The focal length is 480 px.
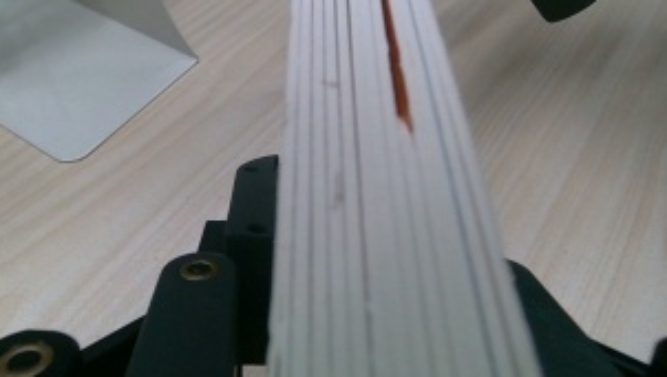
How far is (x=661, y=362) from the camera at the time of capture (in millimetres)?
71

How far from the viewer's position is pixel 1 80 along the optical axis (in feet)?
0.701

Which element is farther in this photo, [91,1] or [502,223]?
[91,1]

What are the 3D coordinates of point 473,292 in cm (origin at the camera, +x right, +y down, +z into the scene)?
(1.8, 1.3, 6.4)

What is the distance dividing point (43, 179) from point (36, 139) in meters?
0.023

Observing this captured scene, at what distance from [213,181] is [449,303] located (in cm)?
14.7

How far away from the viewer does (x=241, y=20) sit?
260 millimetres

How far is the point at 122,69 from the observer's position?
0.226 metres

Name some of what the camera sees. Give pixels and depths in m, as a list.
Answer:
- book (374, 184): 0.071 m

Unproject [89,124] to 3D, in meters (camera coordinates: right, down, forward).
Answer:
(-0.109, -0.029, 0.203)

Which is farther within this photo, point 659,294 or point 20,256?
point 659,294

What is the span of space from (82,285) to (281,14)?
181mm

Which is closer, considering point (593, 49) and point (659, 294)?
point (659, 294)

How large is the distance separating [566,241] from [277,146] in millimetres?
121

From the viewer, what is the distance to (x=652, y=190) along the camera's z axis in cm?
21.7

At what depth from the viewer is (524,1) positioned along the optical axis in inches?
11.73

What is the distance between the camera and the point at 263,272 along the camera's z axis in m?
0.089

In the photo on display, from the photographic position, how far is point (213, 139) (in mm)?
207
